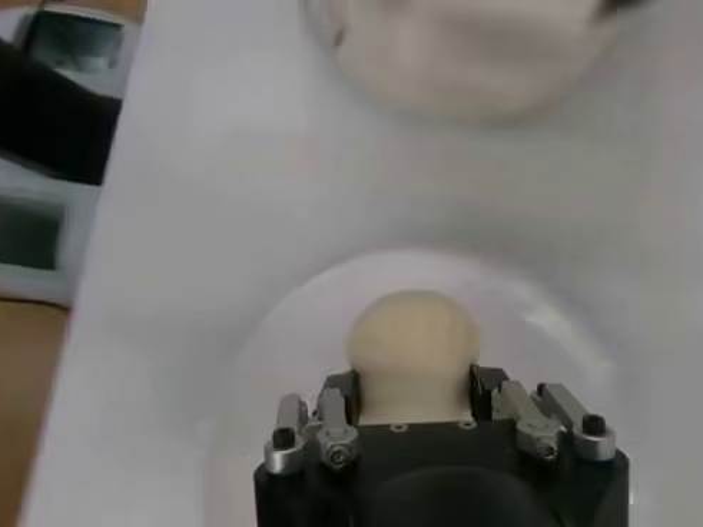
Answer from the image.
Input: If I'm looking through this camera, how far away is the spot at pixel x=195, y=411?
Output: 36.0cm
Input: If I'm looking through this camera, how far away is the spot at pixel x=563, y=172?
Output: 39.3cm
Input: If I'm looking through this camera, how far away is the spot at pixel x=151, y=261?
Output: 37.9cm
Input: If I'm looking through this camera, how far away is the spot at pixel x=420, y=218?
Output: 38.7cm
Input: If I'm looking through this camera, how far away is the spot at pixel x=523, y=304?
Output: 35.6cm
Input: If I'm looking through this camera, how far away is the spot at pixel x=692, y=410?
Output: 35.8cm
